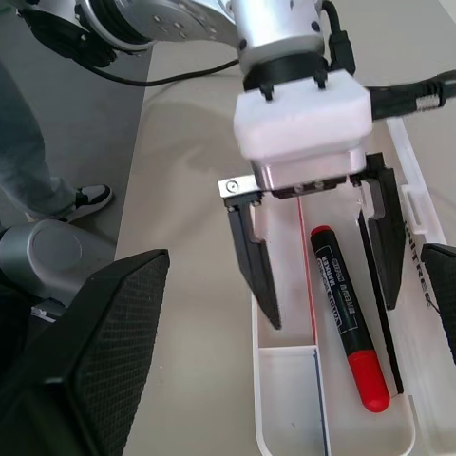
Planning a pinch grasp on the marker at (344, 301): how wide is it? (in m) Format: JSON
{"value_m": 0.018}
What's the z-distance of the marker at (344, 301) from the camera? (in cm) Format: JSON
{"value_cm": 24.8}
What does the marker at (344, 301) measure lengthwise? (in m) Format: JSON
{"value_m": 0.129}
